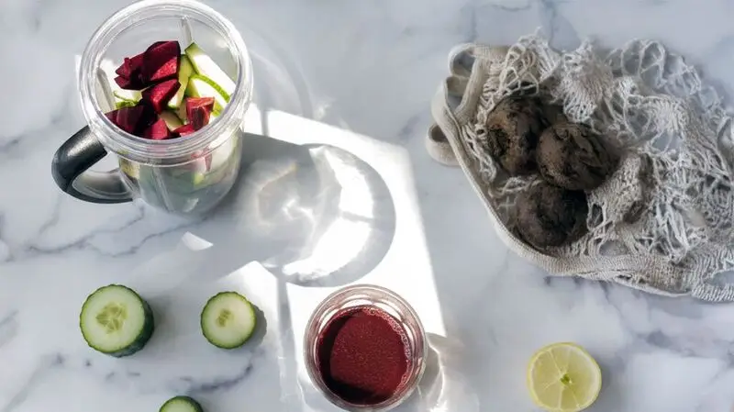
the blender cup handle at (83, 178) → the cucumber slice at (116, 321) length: 9.1 centimeters
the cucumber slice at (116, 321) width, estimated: 4.3 centimeters
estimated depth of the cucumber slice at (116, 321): 85.0 centimeters
